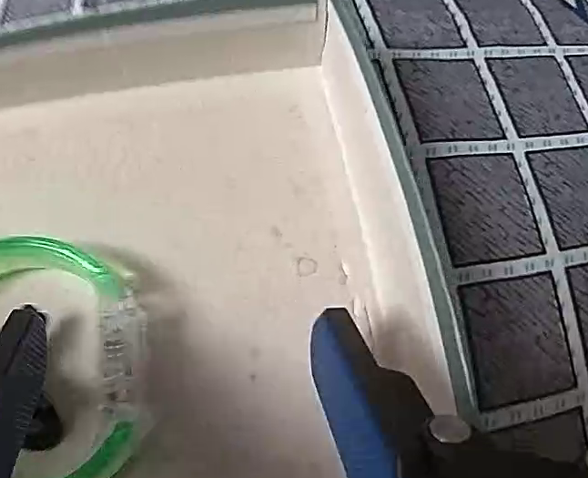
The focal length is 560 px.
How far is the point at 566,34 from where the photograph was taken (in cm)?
21.1

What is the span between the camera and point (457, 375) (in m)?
0.118

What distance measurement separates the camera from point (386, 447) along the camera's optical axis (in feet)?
0.253

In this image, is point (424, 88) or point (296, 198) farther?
point (424, 88)

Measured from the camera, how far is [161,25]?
6.33 inches

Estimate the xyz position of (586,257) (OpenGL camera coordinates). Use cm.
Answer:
(9.7, -0.8, -16.7)

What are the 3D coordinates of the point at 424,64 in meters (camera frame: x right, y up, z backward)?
(0.050, 0.063, -0.197)

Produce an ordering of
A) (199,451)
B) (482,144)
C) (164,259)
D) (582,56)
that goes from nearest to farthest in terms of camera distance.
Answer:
(199,451), (164,259), (482,144), (582,56)

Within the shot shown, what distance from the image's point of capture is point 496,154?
0.181 meters

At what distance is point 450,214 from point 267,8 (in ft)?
0.279

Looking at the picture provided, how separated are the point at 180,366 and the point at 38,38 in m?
0.110

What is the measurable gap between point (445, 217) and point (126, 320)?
0.324 ft

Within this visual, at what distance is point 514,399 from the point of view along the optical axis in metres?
0.147

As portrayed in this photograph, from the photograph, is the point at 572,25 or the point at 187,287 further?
the point at 572,25

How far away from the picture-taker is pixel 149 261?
0.156 meters

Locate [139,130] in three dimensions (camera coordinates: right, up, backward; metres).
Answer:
(-0.050, 0.035, -0.175)

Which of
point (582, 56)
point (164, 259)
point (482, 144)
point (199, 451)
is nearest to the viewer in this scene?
point (199, 451)

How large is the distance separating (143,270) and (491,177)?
0.114m

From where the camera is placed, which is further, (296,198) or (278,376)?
(296,198)

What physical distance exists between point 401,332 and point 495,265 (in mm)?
42

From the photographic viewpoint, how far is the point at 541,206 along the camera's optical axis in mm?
174

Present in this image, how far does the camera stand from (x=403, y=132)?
18.3 cm

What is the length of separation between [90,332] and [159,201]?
0.045m
